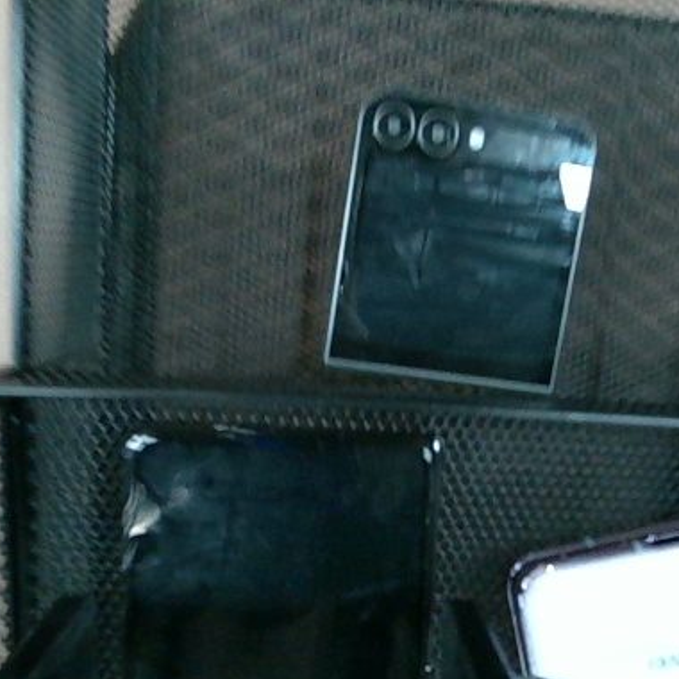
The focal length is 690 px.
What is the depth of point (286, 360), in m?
0.29
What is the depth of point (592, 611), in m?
0.16
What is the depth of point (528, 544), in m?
0.18
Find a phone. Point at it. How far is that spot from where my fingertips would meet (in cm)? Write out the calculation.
Where the fingertips would meet: pixel (273, 624), depth ~ 16.4 cm
Phone: pixel (467, 201), depth ~ 20.6 cm
Ahead = object depth - fingertip depth = 20.6 - 16.4 = 4.2 cm
Right of the fingertips ~ 5.5 cm
Down from the fingertips ~ -11.1 cm
Total distance = sqrt(ahead**2 + right**2 + down**2) = sqrt(4.2**2 + 5.5**2 + (-11.1)**2) = 13.1 cm
